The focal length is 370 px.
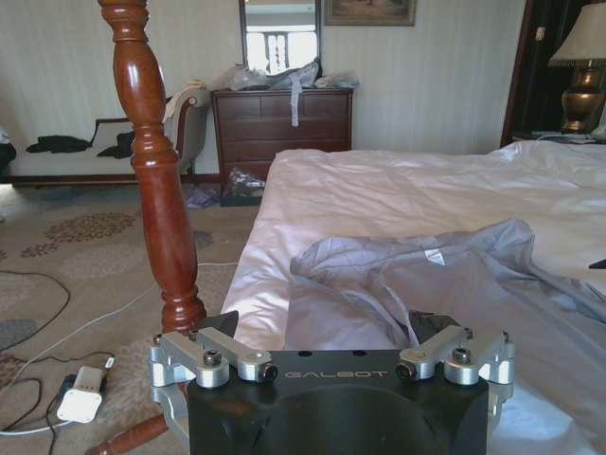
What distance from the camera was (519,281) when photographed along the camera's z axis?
634mm

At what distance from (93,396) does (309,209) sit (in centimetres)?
87.0

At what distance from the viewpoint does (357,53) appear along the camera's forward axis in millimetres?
3410

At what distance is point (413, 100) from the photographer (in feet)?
11.753

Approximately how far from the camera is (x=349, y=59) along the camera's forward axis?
3429 millimetres

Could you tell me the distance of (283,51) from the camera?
10.982ft

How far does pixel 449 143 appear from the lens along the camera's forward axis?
3752 millimetres

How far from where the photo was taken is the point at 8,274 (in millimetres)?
2027

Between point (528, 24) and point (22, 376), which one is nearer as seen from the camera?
point (22, 376)

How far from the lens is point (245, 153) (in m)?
3.226

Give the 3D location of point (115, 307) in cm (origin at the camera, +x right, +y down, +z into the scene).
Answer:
(-87.6, 34.8, 172.2)

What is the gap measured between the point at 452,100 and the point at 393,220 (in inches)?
125.03

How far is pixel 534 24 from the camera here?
3.238 meters

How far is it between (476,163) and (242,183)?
2101 mm

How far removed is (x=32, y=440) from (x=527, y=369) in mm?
1318

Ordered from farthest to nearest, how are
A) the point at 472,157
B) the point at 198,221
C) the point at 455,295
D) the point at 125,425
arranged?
the point at 198,221, the point at 472,157, the point at 125,425, the point at 455,295

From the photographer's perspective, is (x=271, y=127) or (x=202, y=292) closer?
(x=202, y=292)

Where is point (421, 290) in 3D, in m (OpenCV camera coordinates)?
(0.193, 0.095, 0.613)

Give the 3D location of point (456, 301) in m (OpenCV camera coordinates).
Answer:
(0.240, 0.109, 0.586)

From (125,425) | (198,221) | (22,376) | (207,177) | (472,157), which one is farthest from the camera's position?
(207,177)

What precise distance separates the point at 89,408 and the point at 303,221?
88.3 cm

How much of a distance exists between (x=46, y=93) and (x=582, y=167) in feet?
13.651
